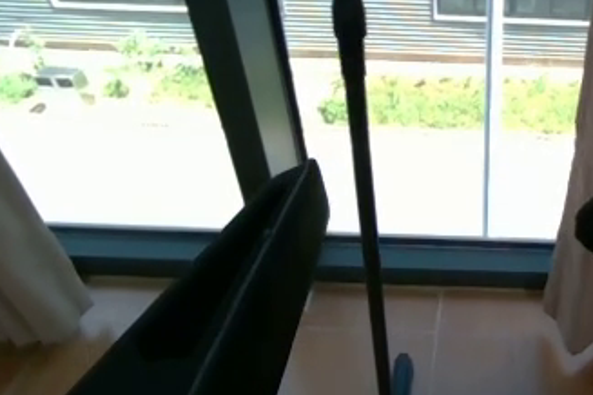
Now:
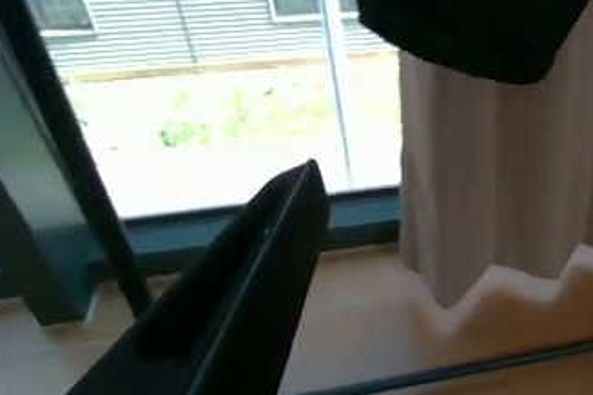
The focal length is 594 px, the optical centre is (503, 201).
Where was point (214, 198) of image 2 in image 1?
[407, 229]
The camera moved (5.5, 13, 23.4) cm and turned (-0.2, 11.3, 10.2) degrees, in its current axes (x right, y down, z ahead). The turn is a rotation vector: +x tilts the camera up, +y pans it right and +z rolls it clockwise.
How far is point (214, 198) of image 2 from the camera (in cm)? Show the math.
Match in image 1: (407, 229)
Lens distortion: small
Without the rotation = (407, 229) rotated by (0.2, -11.3, -10.2) degrees = (289, 257)
Shift in x = 289 - 214 = 75 px
Pixels from centre = 289 - 503 = -214 px
Depth = (focal length * move right - pixels from centre * move ahead) / shift = (594 * 5.5 - (-214) * 23.4) / 75 = (3267 - (-5007.6)) / 75 = 8274.6 / 75 = 110.3 cm
